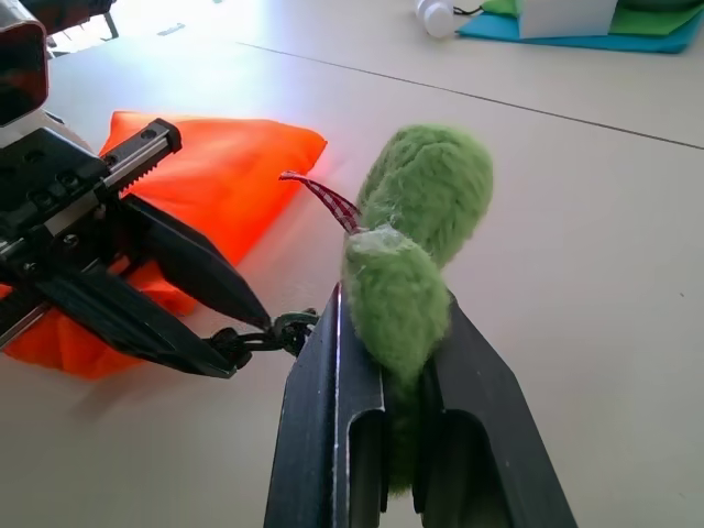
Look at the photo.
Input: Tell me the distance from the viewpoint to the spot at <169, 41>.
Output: Somewhere near 63.1 cm.
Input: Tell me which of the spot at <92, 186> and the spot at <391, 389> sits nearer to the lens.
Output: Looks like the spot at <391, 389>.
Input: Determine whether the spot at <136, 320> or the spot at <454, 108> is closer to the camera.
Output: the spot at <136, 320>
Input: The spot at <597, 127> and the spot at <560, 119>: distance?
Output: Roughly 2.5 cm.
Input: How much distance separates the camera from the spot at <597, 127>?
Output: The depth is 28.0 cm.
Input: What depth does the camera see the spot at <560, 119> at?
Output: 29.5 cm, roughly.
